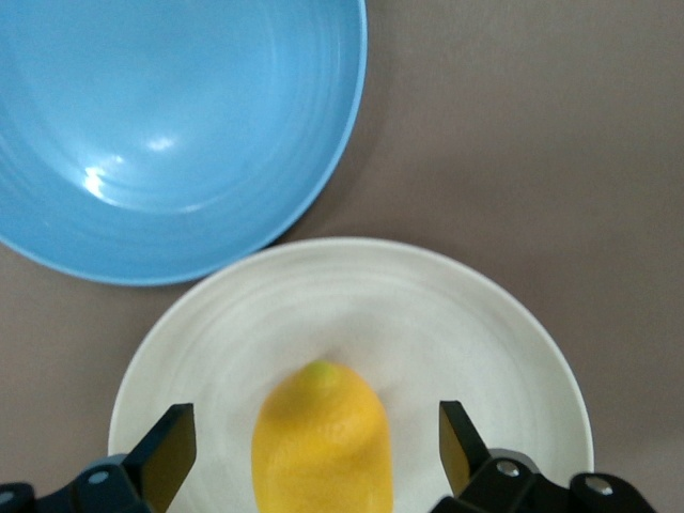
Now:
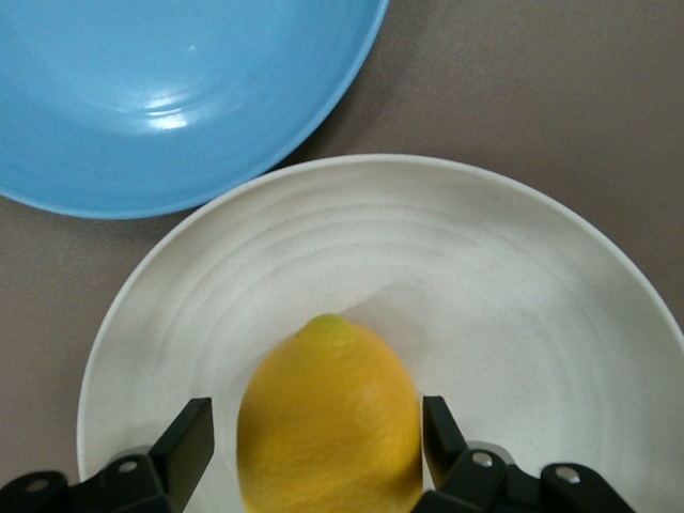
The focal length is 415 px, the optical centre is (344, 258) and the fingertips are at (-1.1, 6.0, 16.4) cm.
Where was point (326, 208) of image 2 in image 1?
[307, 271]
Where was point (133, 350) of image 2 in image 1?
[154, 374]
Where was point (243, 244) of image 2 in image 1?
[240, 298]
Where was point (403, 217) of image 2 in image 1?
[367, 277]
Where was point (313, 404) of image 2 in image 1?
[310, 431]
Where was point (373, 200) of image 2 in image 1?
[344, 265]
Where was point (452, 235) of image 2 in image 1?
[406, 291]
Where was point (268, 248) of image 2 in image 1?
[261, 301]
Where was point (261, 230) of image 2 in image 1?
[255, 288]
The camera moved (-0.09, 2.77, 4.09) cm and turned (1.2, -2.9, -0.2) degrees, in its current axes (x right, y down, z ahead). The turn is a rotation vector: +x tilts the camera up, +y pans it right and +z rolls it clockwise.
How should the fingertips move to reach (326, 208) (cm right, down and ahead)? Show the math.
Match in image 1: (307, 271)
Lens distortion: small
Corrected for the turn = (307, 271) rotated by (-1.2, 2.9, 0.2) degrees = (328, 280)
Parallax in y = 280 - 208 = 72 px
Pixels from centre = 280 - 258 = 22 px
Depth = (focal length * move down - pixels from centre * move ahead) / parallax = (415 * 2.77 - 22 * 4.09) / 72 = (1149.55 - 89.98) / 72 = 1059.57 / 72 = 14.7 cm
Right of the camera = (x - centre x) * depth / focal length = (326 - 344) * 14.7 / 415 = -0.6 cm
Down from the camera = (y - centre y) * depth / focal length = (208 - 258) * 14.7 / 415 = -1.8 cm
Offset = (right, down, depth) - fingertips = (-0.6, -1.8, 14.7) - (-1.1, 6.0, 16.4) = (0.5, -7.8, -1.7) cm
If I closed now, would that point be between the fingertips? no
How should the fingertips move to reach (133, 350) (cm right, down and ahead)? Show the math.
Match in image 1: (154, 374)
Lens distortion: small
Corrected for the turn = (154, 374) rotated by (-1.2, 2.9, 0.2) degrees = (177, 380)
Parallax in x = 177 - 133 = 44 px
Pixels from centre = 177 - 344 = -167 px
Depth = (focal length * move right - pixels from centre * move ahead) / parallax = (415 * (-0.09) - (-167) * 4.09) / 44 = (-37.35 - (-683.03)) / 44 = 645.68 / 44 = 14.7 cm
Right of the camera = (x - centre x) * depth / focal length = (133 - 344) * 14.7 / 415 = -7.5 cm
Down from the camera = (y - centre y) * depth / focal length = (350 - 258) * 14.7 / 415 = 3.3 cm
Offset = (right, down, depth) - fingertips = (-7.5, 3.3, 14.7) - (-1.1, 6.0, 16.4) = (-6.4, -2.7, -1.7) cm
If I closed now, would that point be between the fingertips? no
